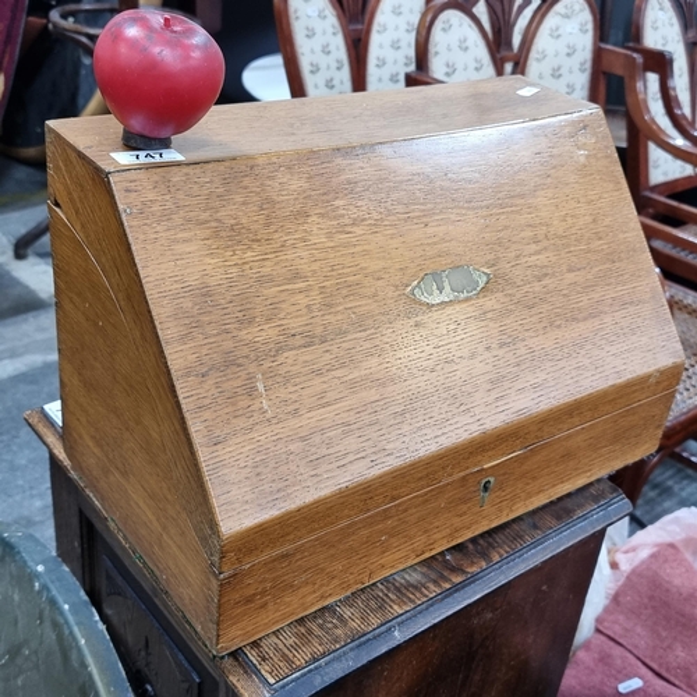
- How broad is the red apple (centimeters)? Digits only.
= 7.7
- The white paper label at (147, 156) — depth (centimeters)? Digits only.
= 77.5
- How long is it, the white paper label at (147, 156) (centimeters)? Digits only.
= 4.3
